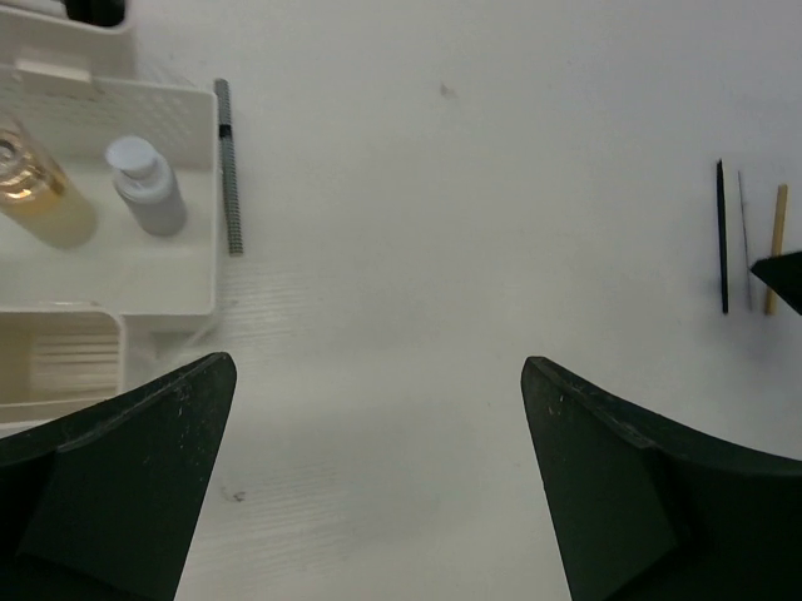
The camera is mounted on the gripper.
Turned upside down, would this picture show the amber bottle at pixel (28, 188) on the gripper's left?
Options: yes | no
no
Coming at the grey bottle at pixel (144, 188) from the side nearest the gripper: is that from the left or right in the image?
Options: right | left
right
